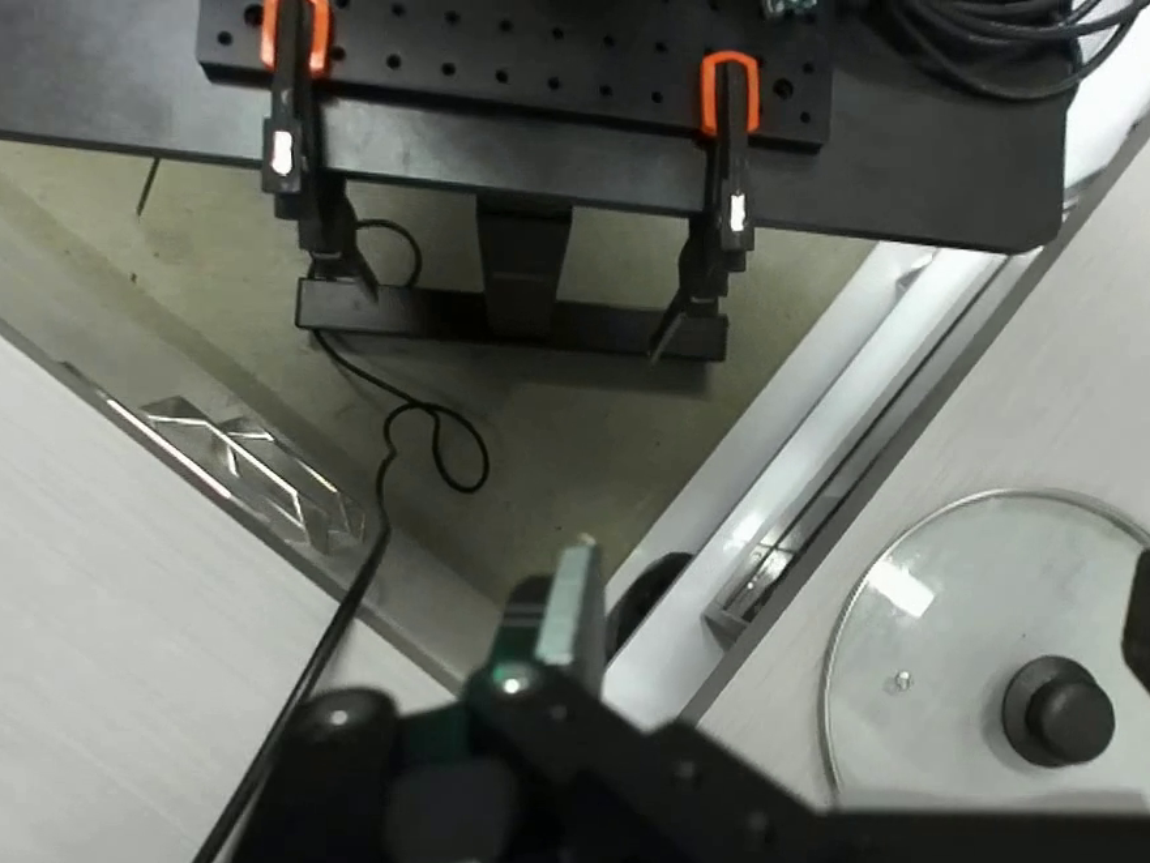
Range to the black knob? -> about 20.9 inches
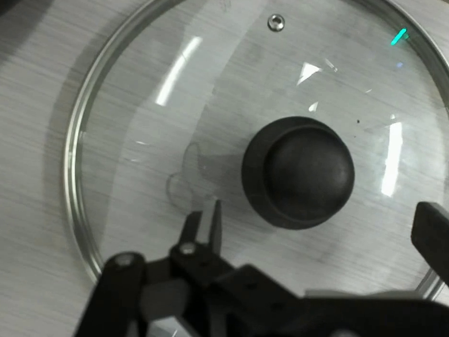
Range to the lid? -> about 9.0 inches
